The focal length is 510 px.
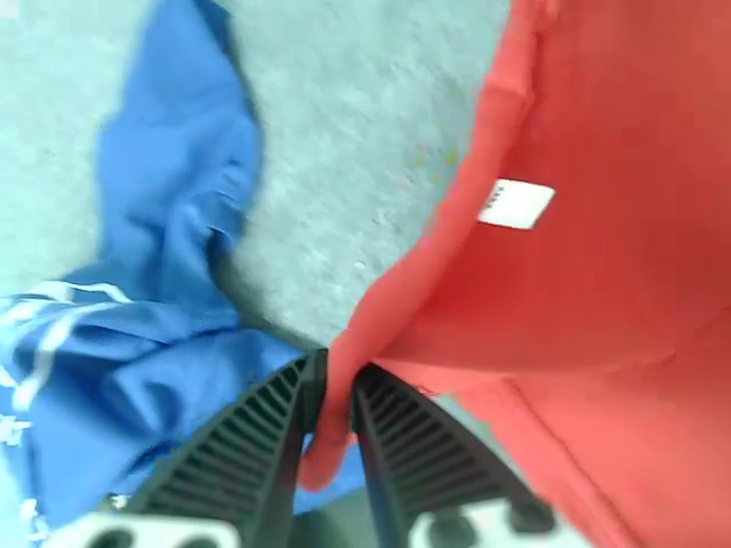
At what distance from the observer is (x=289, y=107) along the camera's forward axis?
25.3cm

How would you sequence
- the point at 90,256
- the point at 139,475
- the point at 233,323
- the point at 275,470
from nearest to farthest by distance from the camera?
1. the point at 275,470
2. the point at 139,475
3. the point at 233,323
4. the point at 90,256

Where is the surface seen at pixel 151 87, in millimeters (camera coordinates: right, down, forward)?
(-102, -90, 248)

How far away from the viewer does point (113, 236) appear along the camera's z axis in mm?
267

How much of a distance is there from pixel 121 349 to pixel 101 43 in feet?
0.669

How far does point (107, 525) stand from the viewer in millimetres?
71

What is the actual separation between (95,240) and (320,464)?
247 mm

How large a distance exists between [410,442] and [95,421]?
6.27 inches

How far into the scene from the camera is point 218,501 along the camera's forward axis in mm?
82

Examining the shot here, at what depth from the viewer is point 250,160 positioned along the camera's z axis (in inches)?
10.04

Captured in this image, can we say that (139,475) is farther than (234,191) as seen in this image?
No

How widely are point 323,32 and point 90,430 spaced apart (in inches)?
7.92

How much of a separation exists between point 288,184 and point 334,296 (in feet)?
0.198

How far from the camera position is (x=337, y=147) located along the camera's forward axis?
24.1 cm

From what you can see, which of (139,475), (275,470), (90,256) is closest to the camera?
(275,470)

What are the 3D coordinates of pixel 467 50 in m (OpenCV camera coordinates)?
(0.043, -0.093, 0.215)

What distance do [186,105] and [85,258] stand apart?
13.0cm

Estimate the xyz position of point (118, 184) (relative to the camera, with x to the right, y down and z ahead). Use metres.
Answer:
(-0.122, -0.045, 0.257)

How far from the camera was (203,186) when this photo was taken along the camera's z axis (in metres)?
0.250

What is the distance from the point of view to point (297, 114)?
9.87 inches

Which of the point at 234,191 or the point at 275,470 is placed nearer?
the point at 275,470

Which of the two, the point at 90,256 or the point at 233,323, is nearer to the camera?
the point at 233,323

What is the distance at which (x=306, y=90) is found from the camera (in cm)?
24.9
